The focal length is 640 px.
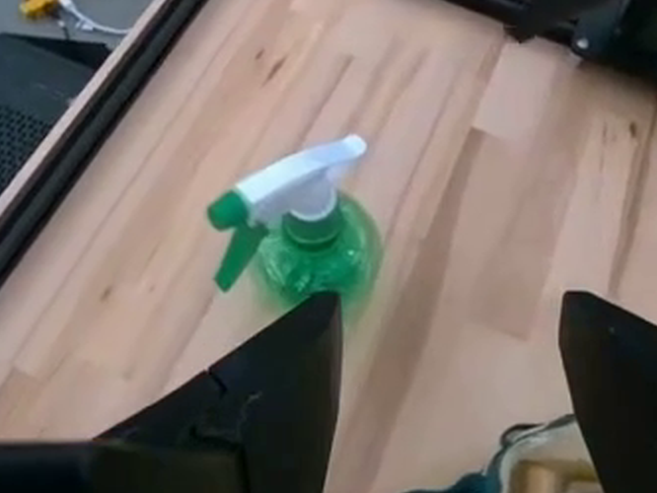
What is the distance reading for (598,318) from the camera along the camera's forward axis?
0.09 metres

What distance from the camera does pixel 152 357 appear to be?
0.43 meters

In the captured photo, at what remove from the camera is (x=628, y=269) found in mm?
458

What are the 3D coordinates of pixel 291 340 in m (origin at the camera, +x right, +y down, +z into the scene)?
(-0.005, 0.012, 0.087)

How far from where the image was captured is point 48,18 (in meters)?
1.61

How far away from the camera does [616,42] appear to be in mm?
506

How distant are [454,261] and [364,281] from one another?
80mm

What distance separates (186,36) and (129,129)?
9.7cm

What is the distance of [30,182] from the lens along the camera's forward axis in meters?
0.47

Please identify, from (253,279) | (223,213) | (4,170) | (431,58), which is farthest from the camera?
(4,170)

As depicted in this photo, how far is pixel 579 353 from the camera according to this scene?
0.09m

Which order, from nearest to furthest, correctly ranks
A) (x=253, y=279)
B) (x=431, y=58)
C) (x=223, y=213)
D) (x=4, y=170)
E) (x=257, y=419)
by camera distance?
(x=257, y=419) → (x=223, y=213) → (x=253, y=279) → (x=431, y=58) → (x=4, y=170)

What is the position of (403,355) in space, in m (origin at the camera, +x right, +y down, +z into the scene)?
(0.052, 0.074, 0.433)

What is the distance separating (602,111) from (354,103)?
210 millimetres

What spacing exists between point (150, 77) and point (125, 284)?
0.17 m

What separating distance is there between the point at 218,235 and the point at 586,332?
39.4 centimetres

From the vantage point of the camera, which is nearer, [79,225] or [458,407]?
[458,407]

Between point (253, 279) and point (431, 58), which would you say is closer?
point (253, 279)

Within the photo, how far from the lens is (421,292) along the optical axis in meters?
0.45

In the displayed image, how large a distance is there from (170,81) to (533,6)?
15.72 inches

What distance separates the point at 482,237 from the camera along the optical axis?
467 millimetres

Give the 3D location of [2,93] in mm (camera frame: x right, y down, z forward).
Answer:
(-340, -162, 702)

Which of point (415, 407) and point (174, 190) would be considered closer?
point (415, 407)
